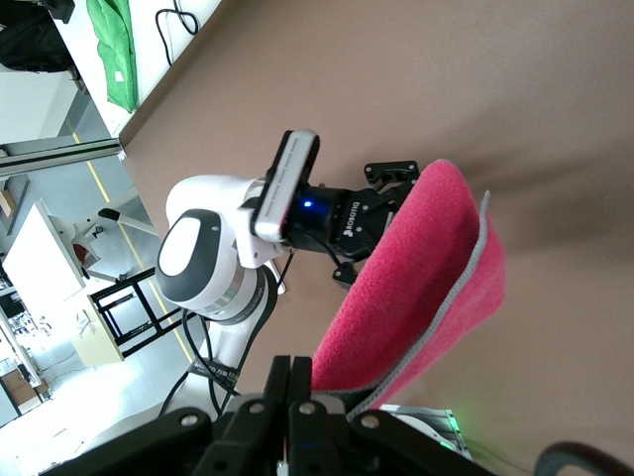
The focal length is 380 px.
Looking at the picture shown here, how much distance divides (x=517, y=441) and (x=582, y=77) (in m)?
0.61

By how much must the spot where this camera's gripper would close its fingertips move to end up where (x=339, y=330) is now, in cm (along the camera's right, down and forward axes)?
(2.0, -1.9, 0.7)

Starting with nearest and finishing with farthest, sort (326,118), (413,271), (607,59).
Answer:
(413,271) → (607,59) → (326,118)

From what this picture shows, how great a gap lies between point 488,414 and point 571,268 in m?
0.33

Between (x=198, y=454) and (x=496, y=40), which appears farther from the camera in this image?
(x=496, y=40)

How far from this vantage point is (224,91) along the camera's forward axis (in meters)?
0.85

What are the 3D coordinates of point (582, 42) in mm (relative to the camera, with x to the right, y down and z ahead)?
(312, -234, 450)

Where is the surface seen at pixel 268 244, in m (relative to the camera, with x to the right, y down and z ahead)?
(-0.053, 0.005, 0.404)

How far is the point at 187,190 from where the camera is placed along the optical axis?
18.33 inches

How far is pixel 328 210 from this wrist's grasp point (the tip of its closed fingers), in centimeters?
22.7

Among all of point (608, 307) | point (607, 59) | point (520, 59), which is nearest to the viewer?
point (607, 59)

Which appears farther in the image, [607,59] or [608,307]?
[608,307]

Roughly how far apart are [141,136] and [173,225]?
0.84 meters

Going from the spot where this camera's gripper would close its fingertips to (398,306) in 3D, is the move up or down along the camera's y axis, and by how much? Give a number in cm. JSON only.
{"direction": "up", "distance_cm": 2.8}

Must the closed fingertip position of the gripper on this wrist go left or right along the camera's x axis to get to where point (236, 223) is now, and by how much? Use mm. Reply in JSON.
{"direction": "left", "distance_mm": 76}

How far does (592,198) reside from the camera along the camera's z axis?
1.632 ft

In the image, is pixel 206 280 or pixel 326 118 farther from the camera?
pixel 326 118

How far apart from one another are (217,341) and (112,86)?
937 millimetres

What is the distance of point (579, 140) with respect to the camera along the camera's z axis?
1.592 feet

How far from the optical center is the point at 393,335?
178mm

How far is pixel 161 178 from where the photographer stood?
1.14 meters

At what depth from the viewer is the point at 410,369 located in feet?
0.56

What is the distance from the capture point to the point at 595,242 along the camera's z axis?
0.51 metres

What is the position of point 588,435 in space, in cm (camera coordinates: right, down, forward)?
(43.2, 31.5, 61.0)

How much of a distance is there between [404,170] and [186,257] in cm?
28.4

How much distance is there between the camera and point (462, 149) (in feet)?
1.90

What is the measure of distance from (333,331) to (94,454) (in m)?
0.10
